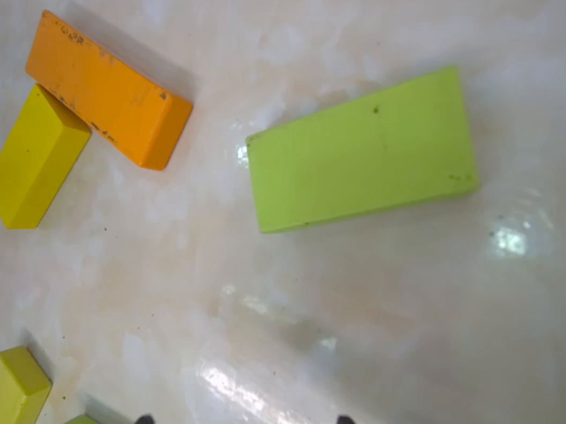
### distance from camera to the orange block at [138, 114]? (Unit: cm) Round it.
13 centimetres from the camera.

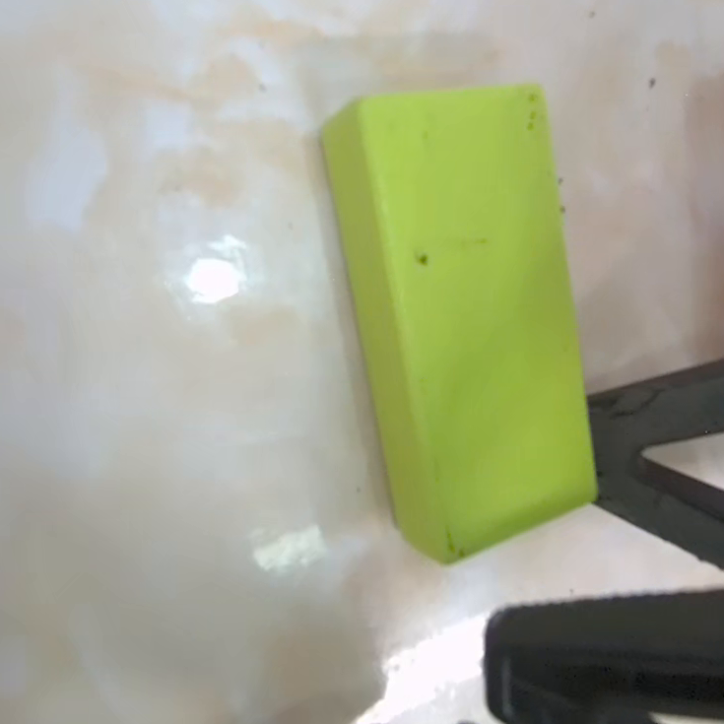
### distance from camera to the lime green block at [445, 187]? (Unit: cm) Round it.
9 centimetres from the camera.

